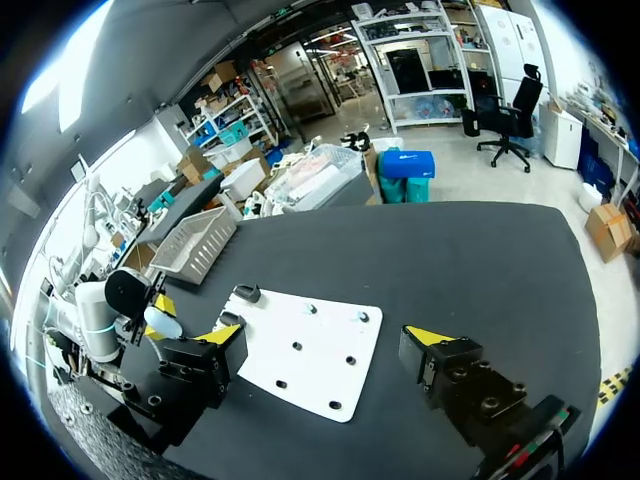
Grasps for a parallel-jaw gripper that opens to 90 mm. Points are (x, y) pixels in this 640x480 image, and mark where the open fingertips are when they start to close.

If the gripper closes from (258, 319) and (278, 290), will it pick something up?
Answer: No

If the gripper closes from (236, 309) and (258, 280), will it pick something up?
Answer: Yes

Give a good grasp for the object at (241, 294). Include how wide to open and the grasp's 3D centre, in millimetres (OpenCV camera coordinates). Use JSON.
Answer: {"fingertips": [[248, 311], [252, 284]], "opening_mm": 62, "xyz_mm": [-135, 85, 365]}

